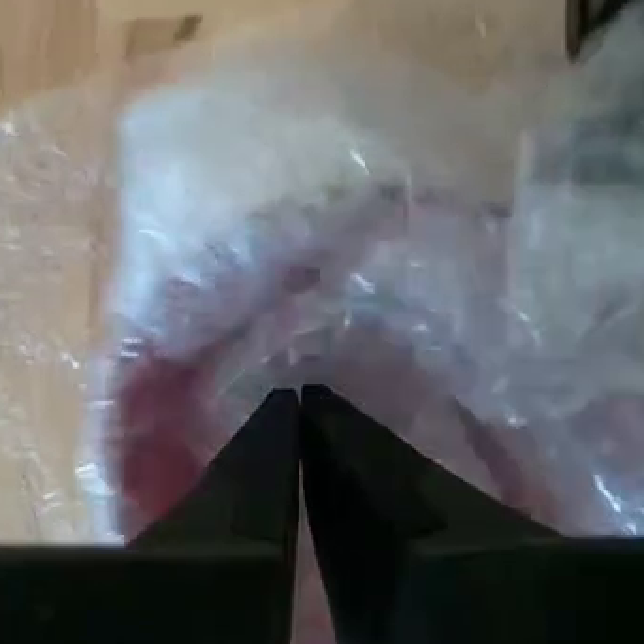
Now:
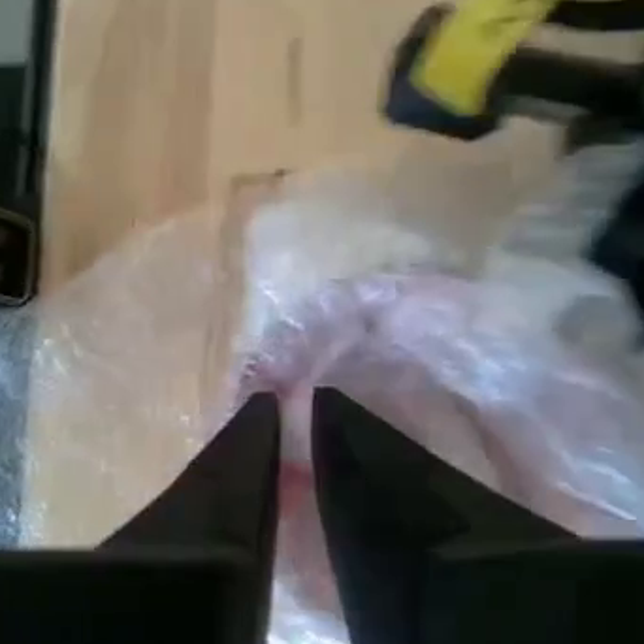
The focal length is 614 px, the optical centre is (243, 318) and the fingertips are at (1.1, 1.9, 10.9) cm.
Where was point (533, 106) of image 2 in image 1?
out of view
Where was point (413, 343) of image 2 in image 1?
[380, 309]
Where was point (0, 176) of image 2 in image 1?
out of view
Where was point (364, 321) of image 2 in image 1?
[302, 271]
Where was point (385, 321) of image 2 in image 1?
[334, 272]
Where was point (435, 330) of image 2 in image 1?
[417, 293]
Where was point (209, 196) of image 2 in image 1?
[98, 53]
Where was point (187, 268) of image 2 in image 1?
[67, 164]
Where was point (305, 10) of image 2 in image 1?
out of view
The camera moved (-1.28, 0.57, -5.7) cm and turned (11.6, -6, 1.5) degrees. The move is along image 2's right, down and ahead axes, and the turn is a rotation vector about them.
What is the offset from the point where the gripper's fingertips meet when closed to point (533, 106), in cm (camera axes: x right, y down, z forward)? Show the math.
In image 1: out of view, so can't triangulate
Depth by eye ~ 16.4 cm
Right of the camera = (x - centre x) * depth / focal length = (533 - 243) * 16.4 / 614 = 7.7 cm
Down from the camera = (y - centre y) * depth / focal length = (106 - 318) * 16.4 / 614 = -5.7 cm
Offset = (right, down, depth) - fingertips = (7.7, -5.7, 16.4) - (1.1, 1.9, 10.9) = (6.6, -7.6, 5.5) cm
Between the fingers? no
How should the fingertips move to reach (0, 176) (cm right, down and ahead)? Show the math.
In image 1: out of view, so can't triangulate
Depth by eye ~ 30.9 cm
Right of the camera = (x - centre x) * depth / focal length = (0 - 243) * 30.9 / 614 = -12.2 cm
Down from the camera = (y - centre y) * depth / focal length = (176 - 318) * 30.9 / 614 = -7.1 cm
Offset = (right, down, depth) - fingertips = (-12.2, -7.1, 30.9) - (1.1, 1.9, 10.9) = (-13.3, -9.0, 20.0) cm
Between the fingers? no
